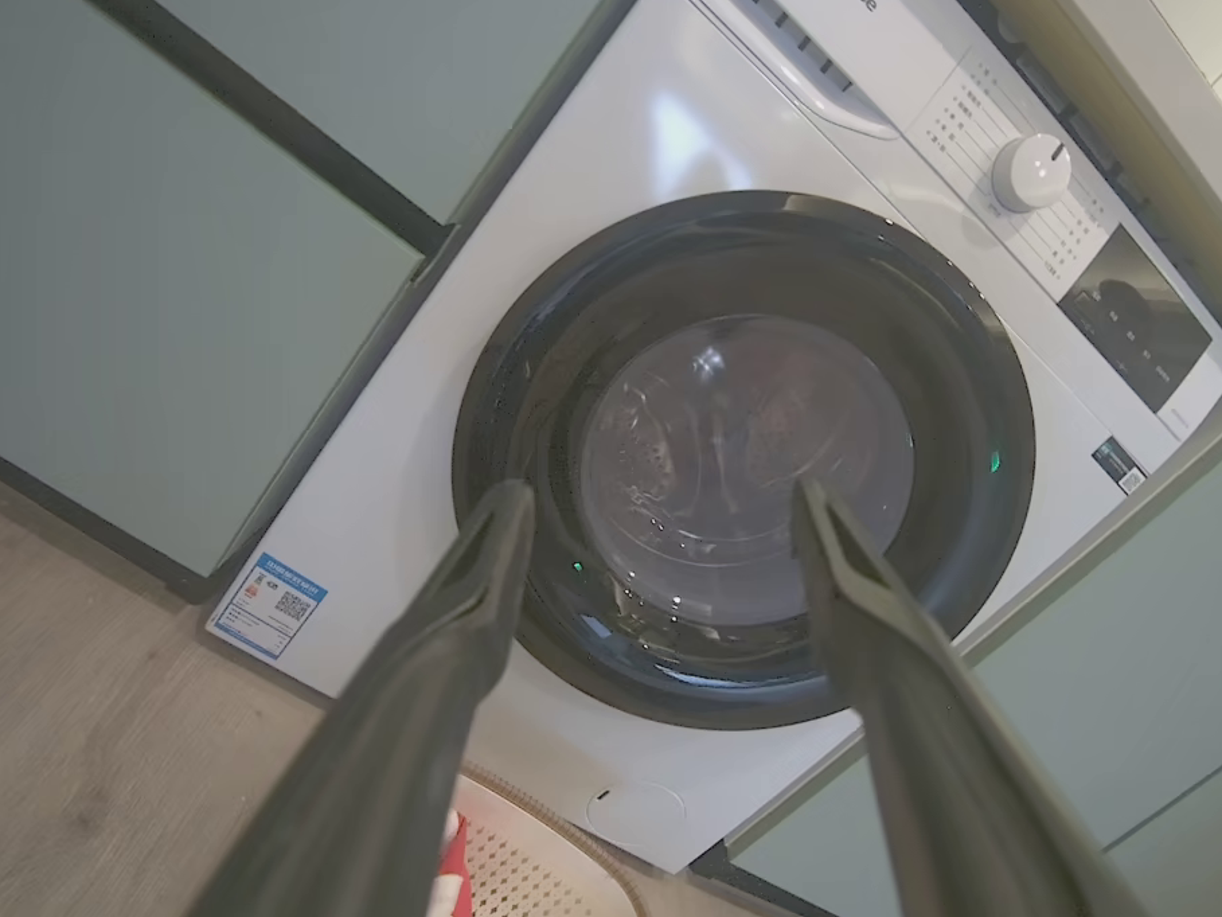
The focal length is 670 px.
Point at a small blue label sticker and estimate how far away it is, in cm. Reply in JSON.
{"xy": [274, 600], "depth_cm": 63.1}
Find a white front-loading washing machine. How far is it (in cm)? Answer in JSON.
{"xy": [770, 291], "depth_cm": 52.8}
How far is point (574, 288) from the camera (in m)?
0.50
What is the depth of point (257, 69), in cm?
45.7
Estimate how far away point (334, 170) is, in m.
0.49
